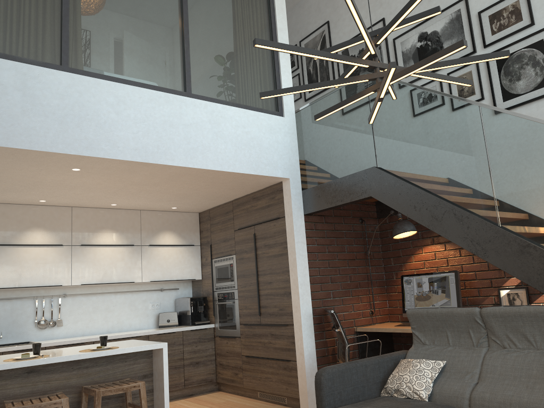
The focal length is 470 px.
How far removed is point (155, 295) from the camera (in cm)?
645

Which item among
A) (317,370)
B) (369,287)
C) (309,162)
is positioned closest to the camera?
(317,370)

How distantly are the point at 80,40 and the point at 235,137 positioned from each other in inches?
64.8

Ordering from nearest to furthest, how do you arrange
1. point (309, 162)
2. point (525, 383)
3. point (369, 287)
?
point (525, 383) < point (309, 162) < point (369, 287)

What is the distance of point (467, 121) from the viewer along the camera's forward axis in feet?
12.1

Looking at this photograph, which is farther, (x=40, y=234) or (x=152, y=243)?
(x=152, y=243)

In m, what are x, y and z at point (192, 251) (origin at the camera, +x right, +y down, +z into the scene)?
(-1.11, 0.65, 6.56)

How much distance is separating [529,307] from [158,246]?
453 cm

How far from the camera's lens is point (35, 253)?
538 cm

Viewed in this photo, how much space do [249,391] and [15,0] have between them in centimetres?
461

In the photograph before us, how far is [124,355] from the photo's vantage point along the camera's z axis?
3934mm

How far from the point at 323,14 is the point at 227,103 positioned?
2.93m

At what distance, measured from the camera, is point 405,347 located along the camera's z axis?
5423 millimetres

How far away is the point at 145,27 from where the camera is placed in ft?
14.6

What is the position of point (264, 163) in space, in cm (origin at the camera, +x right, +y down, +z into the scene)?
(-8, -42, 494)

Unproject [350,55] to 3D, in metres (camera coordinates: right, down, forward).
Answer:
(1.06, -2.00, 6.35)

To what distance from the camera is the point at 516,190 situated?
11.0ft

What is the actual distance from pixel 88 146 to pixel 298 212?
7.35ft

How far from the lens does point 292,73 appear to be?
24.2 feet

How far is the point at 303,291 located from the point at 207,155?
67.6 inches

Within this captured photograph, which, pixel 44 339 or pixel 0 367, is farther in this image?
pixel 44 339

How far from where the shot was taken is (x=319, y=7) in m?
6.96
